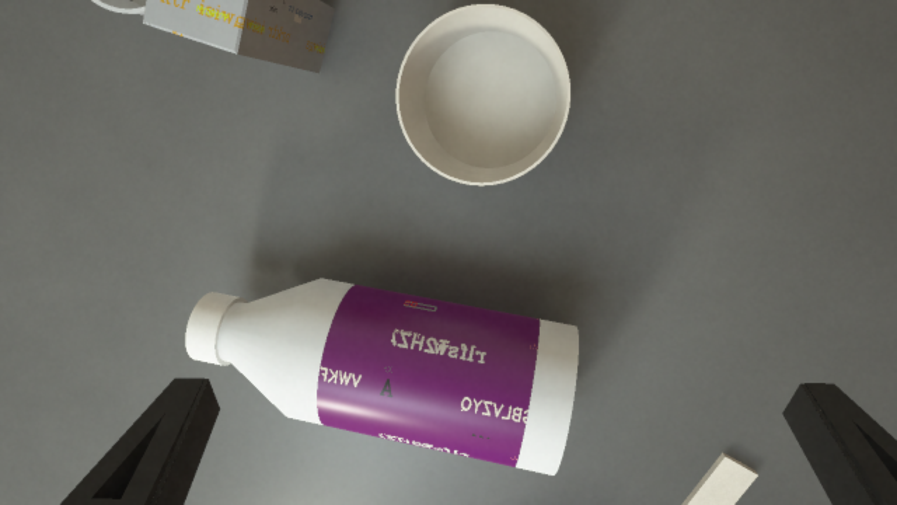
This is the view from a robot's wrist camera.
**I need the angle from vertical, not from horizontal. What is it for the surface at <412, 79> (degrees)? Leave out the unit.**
5

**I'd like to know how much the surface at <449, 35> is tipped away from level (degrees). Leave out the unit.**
84

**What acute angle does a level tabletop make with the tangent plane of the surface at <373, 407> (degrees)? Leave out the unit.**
9

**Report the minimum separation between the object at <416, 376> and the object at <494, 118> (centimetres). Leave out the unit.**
5.1

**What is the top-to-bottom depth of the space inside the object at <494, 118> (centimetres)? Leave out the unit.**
3.4

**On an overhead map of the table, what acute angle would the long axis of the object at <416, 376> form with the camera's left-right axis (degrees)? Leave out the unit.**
8

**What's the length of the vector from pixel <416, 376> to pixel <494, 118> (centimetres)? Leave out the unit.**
10.9

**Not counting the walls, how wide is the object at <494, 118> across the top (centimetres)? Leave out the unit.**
6.1

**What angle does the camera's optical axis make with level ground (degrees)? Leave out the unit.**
75

